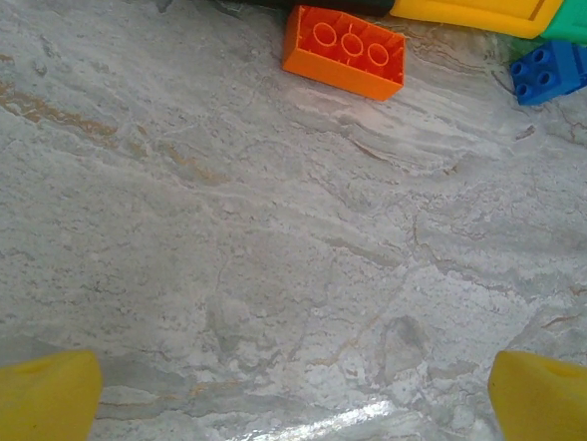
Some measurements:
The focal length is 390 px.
Query: how far away is the orange brick near (344,52) from the camera in this shot
Use meters. Digits only.
Result: 0.201
Query: Is the surface at (120,320) out past 0.07 meters from the camera?
Result: yes
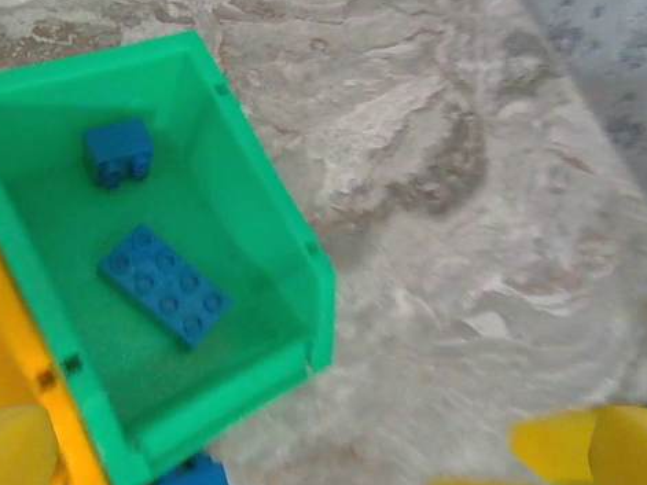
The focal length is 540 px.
Query: how far away is the small blue brick near (118,151) from the camera in this shot
Use meters. Digits only.
Result: 0.275
Query: Is the surface at (328,32) out past 1 meter from the camera?
Result: no
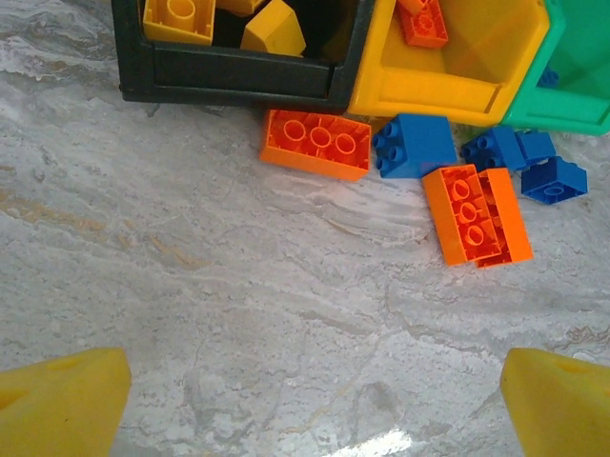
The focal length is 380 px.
Query: how far away is the black container near (239,77) from the camera in this shot
Use meters. Digits only.
Result: 0.190
Query: Is the surface at (590,194) out past 0.2 meters from the camera?
Result: yes
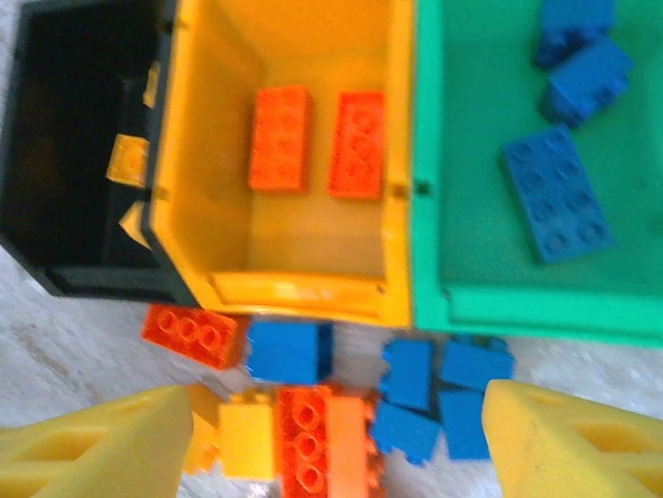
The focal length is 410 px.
Query: how far away is the orange-red brick near (312,437) from the camera in this shot
Use meters. Digits only.
Result: 0.217
Query: Is the surface at (250,55) out past 0.1 meters from the camera?
Result: yes
